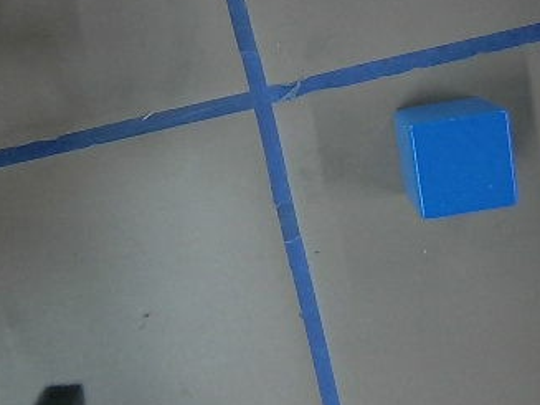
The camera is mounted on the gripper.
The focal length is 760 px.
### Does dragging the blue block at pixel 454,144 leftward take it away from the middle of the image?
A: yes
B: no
B

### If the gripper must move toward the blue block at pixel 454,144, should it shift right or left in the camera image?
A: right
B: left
A

